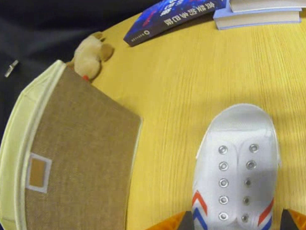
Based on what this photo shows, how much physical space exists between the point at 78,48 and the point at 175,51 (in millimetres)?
388

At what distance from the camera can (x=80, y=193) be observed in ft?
0.72

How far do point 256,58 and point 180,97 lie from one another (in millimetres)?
138

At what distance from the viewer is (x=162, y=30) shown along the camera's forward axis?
442 millimetres

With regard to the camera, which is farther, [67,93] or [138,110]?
[138,110]

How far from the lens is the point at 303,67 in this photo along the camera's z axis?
8.47 inches

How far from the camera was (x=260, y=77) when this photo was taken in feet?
0.82

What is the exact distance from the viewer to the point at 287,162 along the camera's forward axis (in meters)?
0.17

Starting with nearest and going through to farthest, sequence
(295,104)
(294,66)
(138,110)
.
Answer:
1. (295,104)
2. (294,66)
3. (138,110)

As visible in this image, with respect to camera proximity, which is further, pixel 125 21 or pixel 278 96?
pixel 125 21

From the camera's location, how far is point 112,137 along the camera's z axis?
28.1 centimetres

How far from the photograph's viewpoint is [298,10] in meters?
0.24

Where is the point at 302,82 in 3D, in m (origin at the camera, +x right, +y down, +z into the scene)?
(0.185, -0.054, 0.207)

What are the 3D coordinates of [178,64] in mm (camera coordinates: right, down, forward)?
(42, -106, 363)

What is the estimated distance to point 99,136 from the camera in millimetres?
263

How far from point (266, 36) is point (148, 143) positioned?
27.7cm

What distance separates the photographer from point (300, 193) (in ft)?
0.49

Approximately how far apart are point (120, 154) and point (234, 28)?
322mm

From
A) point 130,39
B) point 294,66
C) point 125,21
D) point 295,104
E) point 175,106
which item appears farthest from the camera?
point 125,21

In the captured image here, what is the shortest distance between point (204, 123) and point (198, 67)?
0.405ft

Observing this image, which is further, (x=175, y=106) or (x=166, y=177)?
(x=175, y=106)

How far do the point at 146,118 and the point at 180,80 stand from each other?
9.2 cm

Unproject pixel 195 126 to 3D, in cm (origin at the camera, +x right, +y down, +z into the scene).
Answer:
(5.8, 1.7, 27.2)
